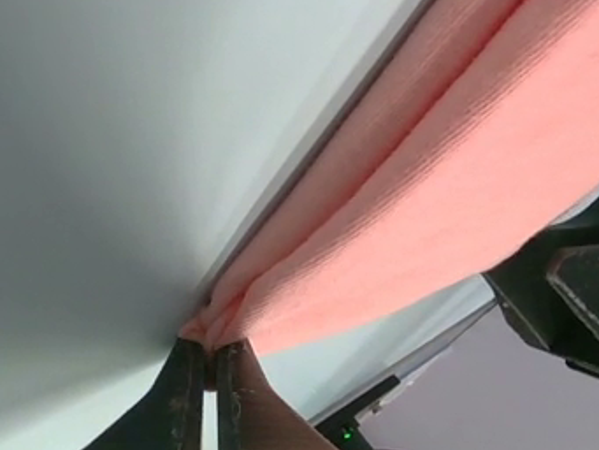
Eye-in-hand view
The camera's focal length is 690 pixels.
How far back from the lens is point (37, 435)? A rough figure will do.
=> around 5 in
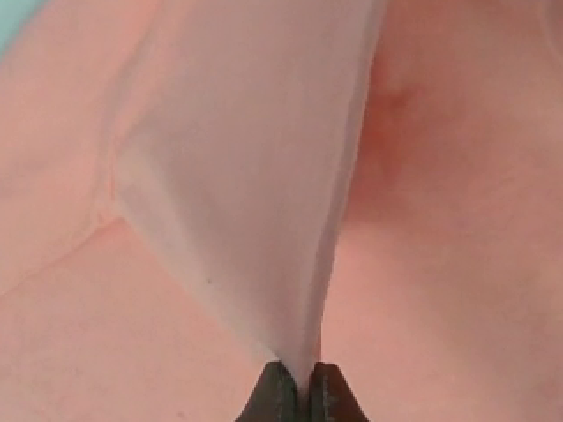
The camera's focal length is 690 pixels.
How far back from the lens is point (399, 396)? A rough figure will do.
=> around 12 in
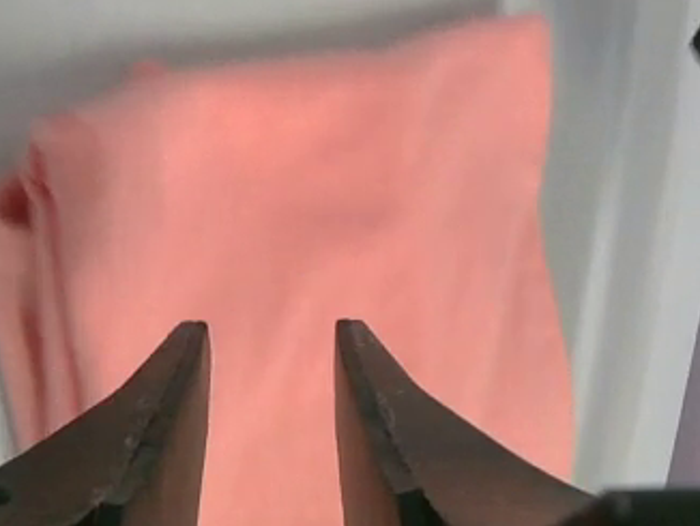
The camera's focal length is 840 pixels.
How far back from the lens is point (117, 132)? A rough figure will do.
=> around 6 in
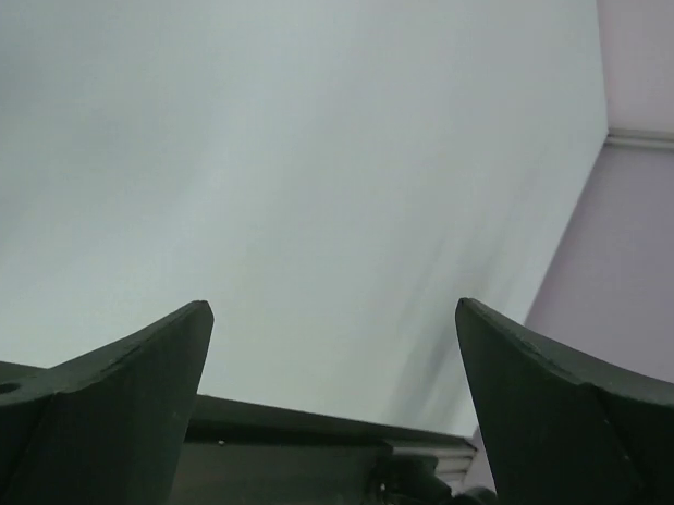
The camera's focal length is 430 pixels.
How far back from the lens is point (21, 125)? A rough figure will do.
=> around 8 in
